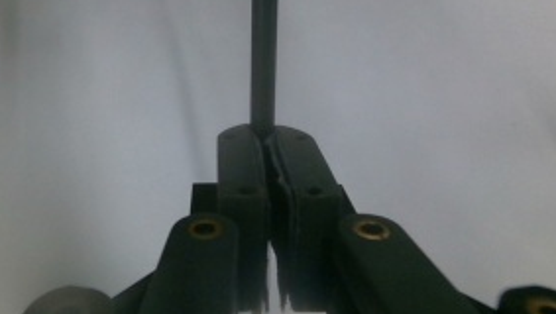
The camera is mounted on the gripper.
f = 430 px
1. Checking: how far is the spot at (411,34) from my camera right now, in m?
Somewhere near 0.24 metres.
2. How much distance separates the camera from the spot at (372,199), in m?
The spot at (372,199) sits about 0.20 metres away.
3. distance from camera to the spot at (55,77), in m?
Maybe 0.23 metres.
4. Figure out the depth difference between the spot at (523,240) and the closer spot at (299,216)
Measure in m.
0.12 metres, approximately.
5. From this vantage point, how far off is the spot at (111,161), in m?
0.21 metres.
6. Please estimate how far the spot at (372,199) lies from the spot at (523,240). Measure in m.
Close to 0.06 metres.
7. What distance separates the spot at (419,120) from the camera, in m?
Looks like 0.22 metres.
